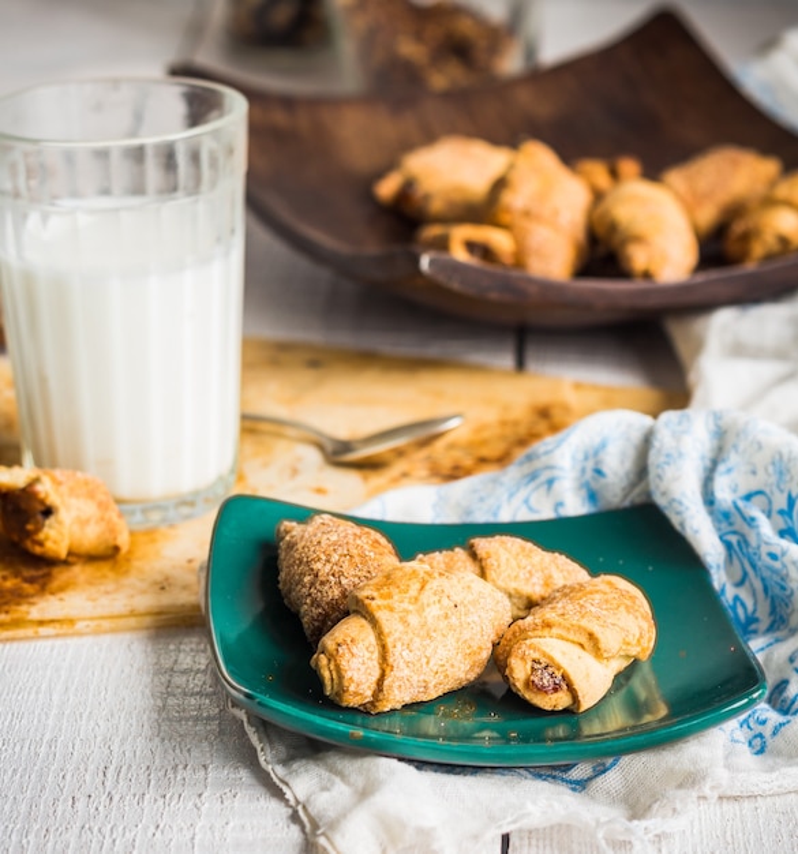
<question>will need to grip the sugar coated pastry at pixel (411, 637), how wide is it
Use centimetres. Tell me briefly.</question>
<answer>4 cm</answer>
<question>I want to know how far the spoon handle at pixel (288, 427) is from the metal spoon at pixel (356, 445). Use centimetres. Tell me briefly.</question>
<answer>Approximately 5 cm.</answer>
<question>Longest side of the sugar coated pastry at pixel (411, 637) — how long, in centimetres? Tell me briefly.</question>
<answer>7 cm end to end.</answer>
<question>Pick the nearer of the spoon handle at pixel (288, 427) and the sugar coated pastry at pixel (411, 637). Tell me briefly.</question>
<answer>The nearer one is the sugar coated pastry.</answer>
